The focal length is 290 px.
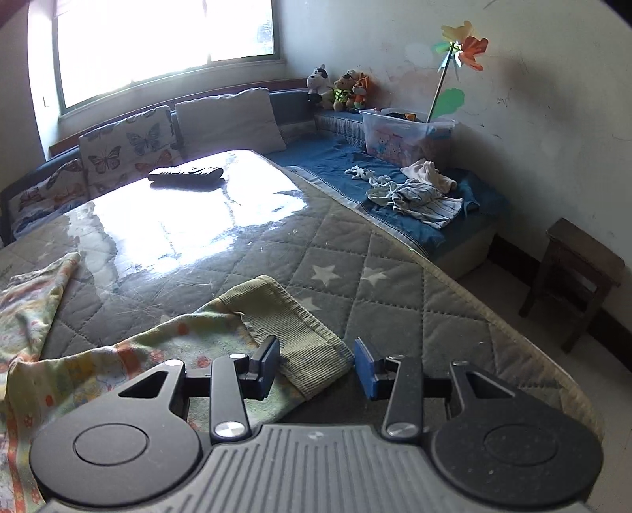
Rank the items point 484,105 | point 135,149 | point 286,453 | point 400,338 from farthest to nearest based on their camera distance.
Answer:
point 135,149, point 484,105, point 400,338, point 286,453

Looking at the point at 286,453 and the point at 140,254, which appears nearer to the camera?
the point at 286,453

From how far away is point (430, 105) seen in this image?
1265 mm

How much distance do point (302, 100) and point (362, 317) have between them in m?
2.03

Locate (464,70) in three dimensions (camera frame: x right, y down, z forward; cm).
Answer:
(68.6, -93.4, 98.3)

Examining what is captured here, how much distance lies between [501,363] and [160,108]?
1.89m

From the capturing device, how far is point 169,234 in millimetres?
304

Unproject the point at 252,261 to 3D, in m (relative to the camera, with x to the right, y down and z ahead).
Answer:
(-0.055, -0.010, 0.255)

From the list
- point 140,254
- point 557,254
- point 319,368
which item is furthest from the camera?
point 557,254

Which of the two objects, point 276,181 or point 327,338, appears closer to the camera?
point 327,338

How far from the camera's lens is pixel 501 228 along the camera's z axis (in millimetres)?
1194

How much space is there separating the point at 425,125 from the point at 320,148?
68.8 cm

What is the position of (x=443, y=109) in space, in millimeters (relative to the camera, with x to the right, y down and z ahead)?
(542, -695, 1019)

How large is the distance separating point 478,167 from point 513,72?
1.688ft

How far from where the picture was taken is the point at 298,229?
29.5cm

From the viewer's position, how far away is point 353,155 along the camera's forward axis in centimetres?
142.8

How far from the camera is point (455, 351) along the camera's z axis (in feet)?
0.56

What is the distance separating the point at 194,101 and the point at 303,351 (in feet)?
6.00

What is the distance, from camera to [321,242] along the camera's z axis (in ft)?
0.90

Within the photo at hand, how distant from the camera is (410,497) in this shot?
0.04m

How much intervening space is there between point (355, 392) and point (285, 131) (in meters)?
1.93

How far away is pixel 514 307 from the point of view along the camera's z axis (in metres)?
1.03
